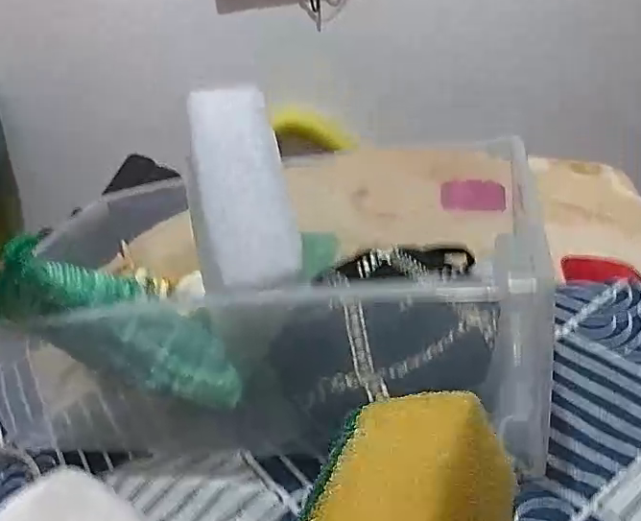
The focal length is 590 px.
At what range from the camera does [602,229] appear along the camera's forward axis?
0.667 meters

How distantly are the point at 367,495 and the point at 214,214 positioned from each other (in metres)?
0.123

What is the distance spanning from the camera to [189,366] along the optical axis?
203mm

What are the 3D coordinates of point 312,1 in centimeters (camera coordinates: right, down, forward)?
(-3.3, -68.4, 145.0)

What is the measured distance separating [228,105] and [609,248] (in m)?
0.543

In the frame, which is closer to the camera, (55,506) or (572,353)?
(55,506)

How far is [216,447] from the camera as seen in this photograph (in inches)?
8.82

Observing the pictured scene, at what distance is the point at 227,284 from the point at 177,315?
0.064 feet

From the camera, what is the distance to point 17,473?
0.251 metres

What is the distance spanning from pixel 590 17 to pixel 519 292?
1.503m

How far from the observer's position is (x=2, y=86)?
1.615m

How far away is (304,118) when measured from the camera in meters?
1.568

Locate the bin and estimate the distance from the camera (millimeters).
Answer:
(524, 309), 160 millimeters

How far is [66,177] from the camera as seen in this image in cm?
172.8

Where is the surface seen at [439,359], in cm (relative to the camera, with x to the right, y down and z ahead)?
(3.6, 3.0, 17.6)

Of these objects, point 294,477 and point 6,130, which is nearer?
point 294,477

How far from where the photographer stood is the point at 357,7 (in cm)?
144.3

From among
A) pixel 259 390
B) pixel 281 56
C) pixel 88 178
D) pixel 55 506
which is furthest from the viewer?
pixel 88 178
